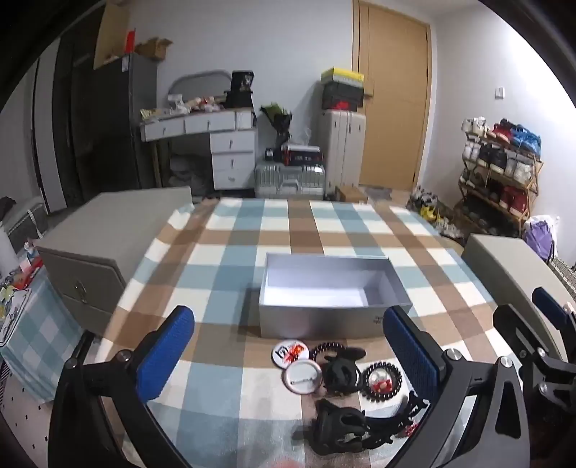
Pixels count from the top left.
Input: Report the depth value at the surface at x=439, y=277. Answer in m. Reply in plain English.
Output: Measured from the camera, the surface at x=439, y=277 is 0.363 m away.
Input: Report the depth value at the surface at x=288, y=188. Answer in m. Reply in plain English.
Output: Measured from the camera, the surface at x=288, y=188 is 1.440 m away.
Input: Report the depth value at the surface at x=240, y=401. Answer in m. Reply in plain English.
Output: Measured from the camera, the surface at x=240, y=401 is 0.186 m away.
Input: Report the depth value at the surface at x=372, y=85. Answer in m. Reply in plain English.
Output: Measured from the camera, the surface at x=372, y=85 is 1.596 m away.
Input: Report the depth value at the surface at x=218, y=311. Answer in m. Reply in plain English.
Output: Measured from the camera, the surface at x=218, y=311 is 0.289 m away.
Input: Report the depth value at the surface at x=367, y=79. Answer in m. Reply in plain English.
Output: Measured from the camera, the surface at x=367, y=79 is 1.565 m away.
